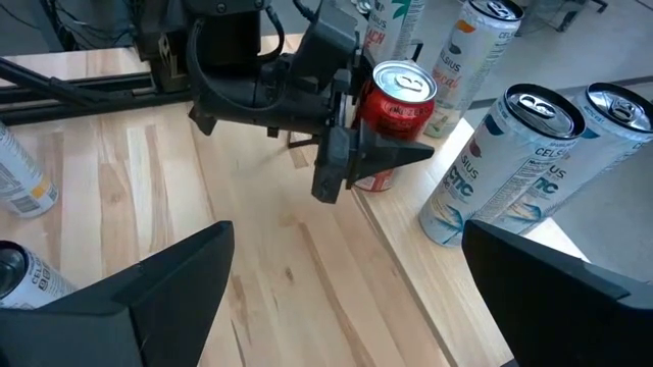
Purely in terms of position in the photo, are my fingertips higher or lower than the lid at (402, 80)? In the photo, the fingertips appear lower than the lid at (402, 80).
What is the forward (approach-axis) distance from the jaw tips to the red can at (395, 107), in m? Roughly 0.175 m.
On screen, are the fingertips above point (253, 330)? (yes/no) Yes.
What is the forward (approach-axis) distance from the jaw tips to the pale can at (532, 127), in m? Roughly 0.110 m.
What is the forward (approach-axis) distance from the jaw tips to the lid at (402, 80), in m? Roughly 0.193 m.
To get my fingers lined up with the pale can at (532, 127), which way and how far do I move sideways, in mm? Best guess: 119 mm right.
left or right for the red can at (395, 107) Right, judging by the image.
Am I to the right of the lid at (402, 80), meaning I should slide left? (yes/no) no
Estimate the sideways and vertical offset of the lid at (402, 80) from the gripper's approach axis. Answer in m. It's 0.054 m right and 0.038 m up.
